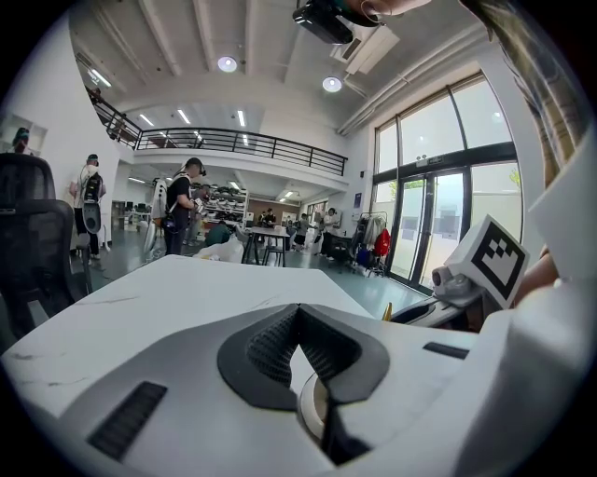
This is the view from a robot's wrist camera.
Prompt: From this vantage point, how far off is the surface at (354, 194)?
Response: 4.19 m

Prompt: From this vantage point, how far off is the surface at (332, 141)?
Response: 4.38 m

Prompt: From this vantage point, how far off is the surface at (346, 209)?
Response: 4.51 m

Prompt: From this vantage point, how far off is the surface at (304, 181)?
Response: 4.22 m

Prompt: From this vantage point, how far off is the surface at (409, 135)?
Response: 2.50 m

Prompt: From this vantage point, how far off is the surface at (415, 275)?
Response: 2.37 m

